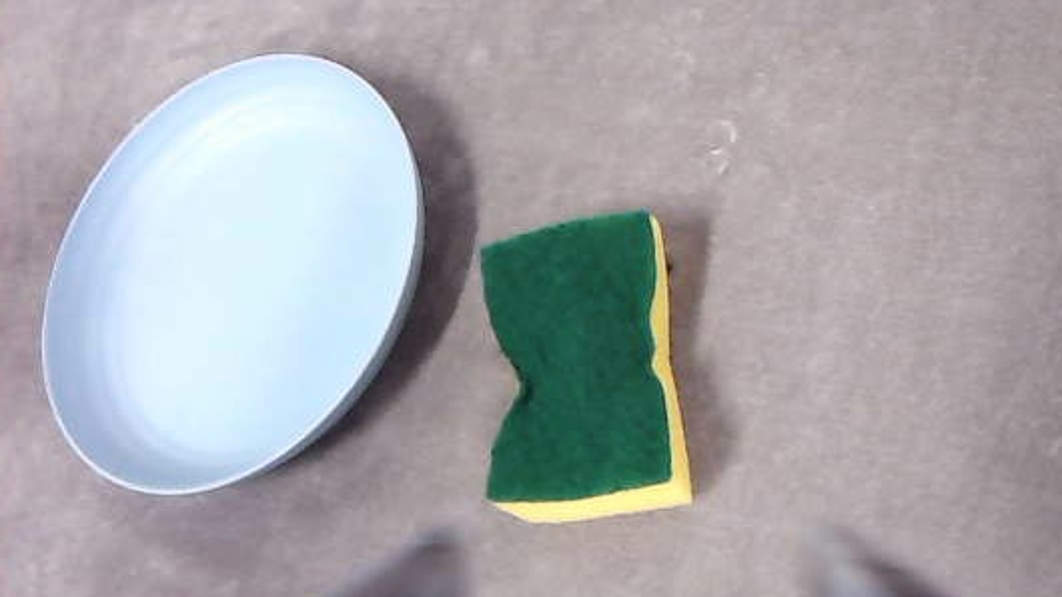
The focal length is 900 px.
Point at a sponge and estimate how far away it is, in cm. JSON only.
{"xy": [588, 445], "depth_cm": 29.5}
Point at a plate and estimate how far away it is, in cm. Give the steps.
Position in the image: (231, 287)
Edges: (129, 486), (339, 67)
Apparent size = sqrt((339 - 129)^2 + (486 - 67)^2) = 469 px
Physical size ≈ 19.8 cm
Distance from the camera = focal length * physical size / apparent size = 900 * 19.8 / 469 = 38.0 cm
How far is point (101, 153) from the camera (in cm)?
48.0
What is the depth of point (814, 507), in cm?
29.8
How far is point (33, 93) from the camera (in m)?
0.517
